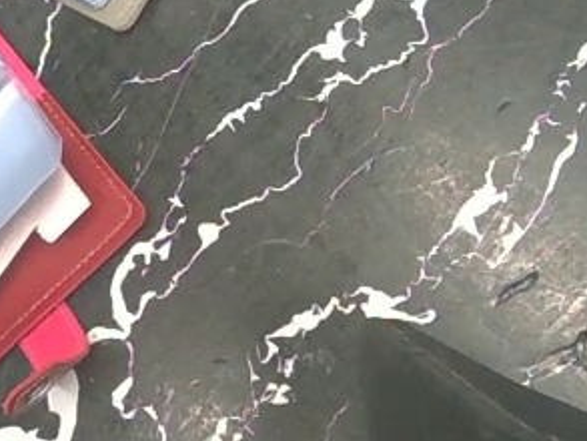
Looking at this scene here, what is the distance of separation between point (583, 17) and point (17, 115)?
173 millimetres

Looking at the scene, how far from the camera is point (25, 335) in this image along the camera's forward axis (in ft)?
0.903

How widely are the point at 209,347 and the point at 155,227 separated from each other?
1.66 inches

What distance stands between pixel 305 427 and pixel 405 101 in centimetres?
10.1

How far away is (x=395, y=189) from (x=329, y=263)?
29 millimetres

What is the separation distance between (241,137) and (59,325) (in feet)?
0.277

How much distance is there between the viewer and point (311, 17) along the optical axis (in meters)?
0.278

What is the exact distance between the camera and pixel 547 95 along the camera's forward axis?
263mm

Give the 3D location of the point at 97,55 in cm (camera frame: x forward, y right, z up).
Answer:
(29.0, -6.7, 5.6)

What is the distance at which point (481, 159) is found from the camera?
0.263 meters

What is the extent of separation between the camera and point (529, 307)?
10.05 inches

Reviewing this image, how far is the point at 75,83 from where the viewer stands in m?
0.290

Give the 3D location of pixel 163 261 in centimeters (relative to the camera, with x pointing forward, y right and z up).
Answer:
(27.5, -4.2, -1.3)

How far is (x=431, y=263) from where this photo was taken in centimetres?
26.1

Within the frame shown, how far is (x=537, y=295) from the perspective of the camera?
0.255m

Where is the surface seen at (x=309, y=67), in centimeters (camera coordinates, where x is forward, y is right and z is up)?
(27.6, 0.4, 4.7)

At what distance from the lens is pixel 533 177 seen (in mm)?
260

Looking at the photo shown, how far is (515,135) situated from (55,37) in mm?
153
